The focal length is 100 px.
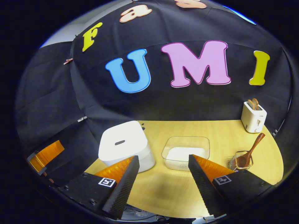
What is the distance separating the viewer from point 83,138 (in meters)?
0.804

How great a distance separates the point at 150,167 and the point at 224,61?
0.725m

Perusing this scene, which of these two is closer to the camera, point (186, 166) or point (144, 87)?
point (186, 166)

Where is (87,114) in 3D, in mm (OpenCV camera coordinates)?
(-580, 20, 809)

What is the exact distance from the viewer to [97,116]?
0.815 metres

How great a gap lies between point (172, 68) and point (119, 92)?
1.397 feet

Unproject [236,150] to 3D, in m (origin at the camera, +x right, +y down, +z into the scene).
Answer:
(0.452, 0.232, 0.339)

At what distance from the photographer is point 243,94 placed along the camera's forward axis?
43.4cm

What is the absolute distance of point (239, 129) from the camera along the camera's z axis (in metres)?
0.465

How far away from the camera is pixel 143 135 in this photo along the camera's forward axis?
1.379 feet

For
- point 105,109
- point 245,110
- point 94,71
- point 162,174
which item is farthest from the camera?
point 105,109

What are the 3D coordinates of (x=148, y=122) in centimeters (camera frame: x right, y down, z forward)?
(-1.4, 10.6, 92.0)

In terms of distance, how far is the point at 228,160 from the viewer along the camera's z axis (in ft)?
1.029

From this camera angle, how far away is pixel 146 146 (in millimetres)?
355

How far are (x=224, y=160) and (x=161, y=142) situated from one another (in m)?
0.403

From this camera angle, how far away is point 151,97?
682mm

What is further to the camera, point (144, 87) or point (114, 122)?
point (114, 122)

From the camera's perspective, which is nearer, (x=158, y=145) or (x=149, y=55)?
(x=149, y=55)

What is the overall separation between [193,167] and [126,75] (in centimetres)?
65.1

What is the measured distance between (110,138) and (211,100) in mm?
645

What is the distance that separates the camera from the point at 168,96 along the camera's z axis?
639 mm

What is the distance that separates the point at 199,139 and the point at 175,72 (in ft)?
1.386

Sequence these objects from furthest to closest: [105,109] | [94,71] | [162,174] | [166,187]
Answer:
[105,109]
[94,71]
[162,174]
[166,187]
